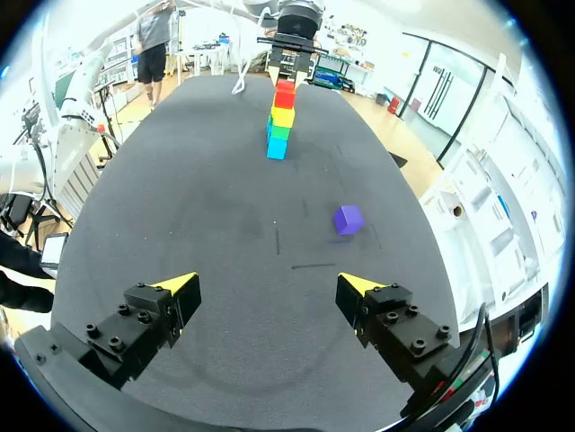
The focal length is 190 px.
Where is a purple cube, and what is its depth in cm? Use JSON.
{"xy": [348, 218], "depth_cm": 24.2}
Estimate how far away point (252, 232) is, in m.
0.236
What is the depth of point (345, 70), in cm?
308.9
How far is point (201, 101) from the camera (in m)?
0.455
